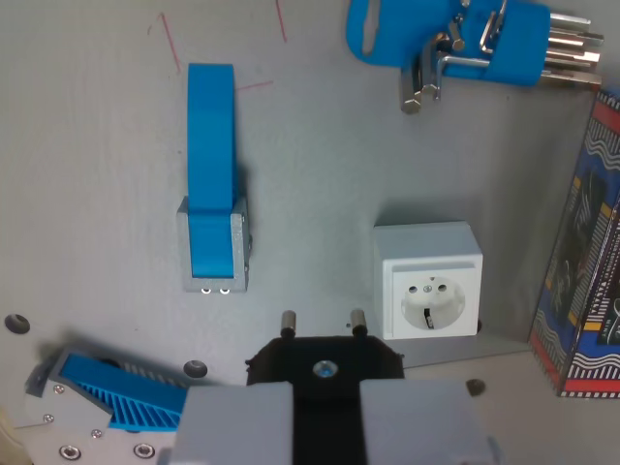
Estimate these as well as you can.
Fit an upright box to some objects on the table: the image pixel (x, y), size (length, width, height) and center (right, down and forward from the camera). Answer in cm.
white power socket: [427, 276]; [6.4, 6.2, 5.0]; [7.4, 3.0, 38.6] cm

